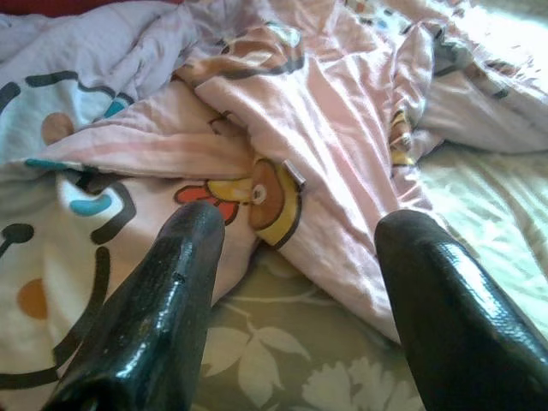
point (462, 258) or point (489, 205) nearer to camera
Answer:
point (462, 258)
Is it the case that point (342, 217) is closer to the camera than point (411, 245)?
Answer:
nope
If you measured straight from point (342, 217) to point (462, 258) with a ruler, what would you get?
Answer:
around 18.7cm
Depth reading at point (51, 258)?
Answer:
around 23.3cm
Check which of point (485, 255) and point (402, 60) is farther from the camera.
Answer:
point (402, 60)
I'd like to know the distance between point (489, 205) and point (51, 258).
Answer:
around 42.1cm
